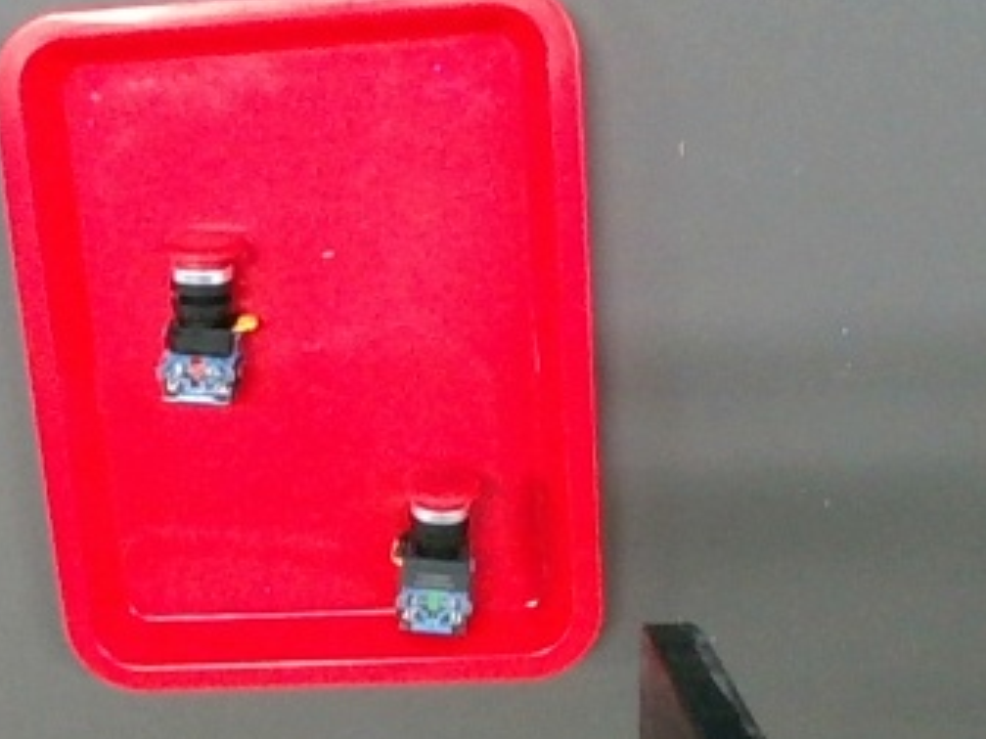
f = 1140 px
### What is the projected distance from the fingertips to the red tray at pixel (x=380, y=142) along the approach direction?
around 38.1 cm

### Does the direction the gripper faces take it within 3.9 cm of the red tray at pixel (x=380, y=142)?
nope

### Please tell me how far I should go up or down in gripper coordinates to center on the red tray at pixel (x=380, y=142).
9.1 cm up

